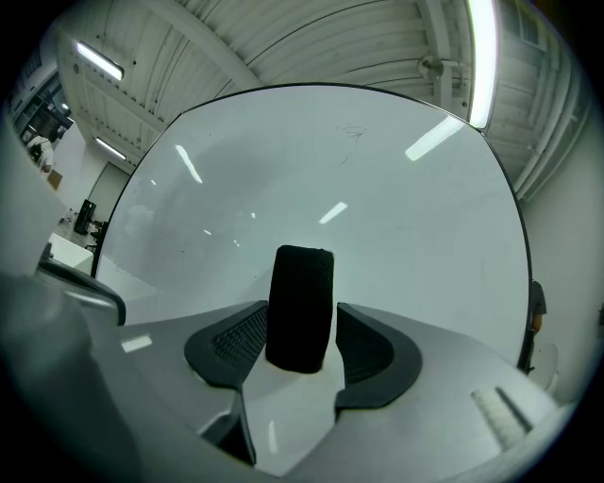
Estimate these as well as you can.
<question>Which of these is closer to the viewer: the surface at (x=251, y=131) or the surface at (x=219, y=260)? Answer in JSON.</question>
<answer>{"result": "surface at (x=219, y=260)"}</answer>
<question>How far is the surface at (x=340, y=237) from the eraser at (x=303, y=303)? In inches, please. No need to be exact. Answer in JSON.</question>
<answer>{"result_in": 3}</answer>
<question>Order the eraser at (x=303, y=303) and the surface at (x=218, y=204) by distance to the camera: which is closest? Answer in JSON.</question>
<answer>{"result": "eraser at (x=303, y=303)"}</answer>
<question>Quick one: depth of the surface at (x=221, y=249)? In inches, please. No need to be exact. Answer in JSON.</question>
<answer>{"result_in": 6}</answer>
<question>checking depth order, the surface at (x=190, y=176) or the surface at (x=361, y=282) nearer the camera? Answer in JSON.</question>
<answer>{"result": "surface at (x=361, y=282)"}</answer>
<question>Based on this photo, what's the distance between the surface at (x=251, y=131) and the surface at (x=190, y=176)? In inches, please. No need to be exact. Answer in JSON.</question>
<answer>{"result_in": 6}</answer>
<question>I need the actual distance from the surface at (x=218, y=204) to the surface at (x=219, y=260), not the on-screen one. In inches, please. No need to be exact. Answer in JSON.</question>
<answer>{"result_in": 3}</answer>
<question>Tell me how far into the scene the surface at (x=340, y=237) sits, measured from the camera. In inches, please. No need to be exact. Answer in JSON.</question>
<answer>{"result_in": 6}</answer>
